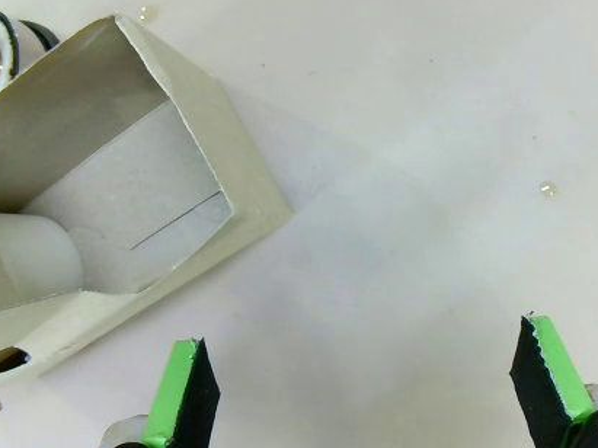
> How far away does pixel 361,380 sit from the point where this was shot? Measure in centimetres.
23.7
> How far away does pixel 101,264 sit from the point where this was shot? Measure in centimetres.
26.7
> How far away does pixel 555,418 sit from the point where this was shot? Measure in centimetres.
9.5
> How far away does pixel 352,236 sit from the point where this was shot? Measure in centimetres.
24.0
> How far away does pixel 453,312 sit from the point where this was shot? Measure in centimetres.
23.0
> How far away does pixel 310,355 sit from the point where this was shot? Measure in centimetres.
24.3
> Give me the direct distance from pixel 361,380 to pixel 101,264. Measure in centimetres.
14.6
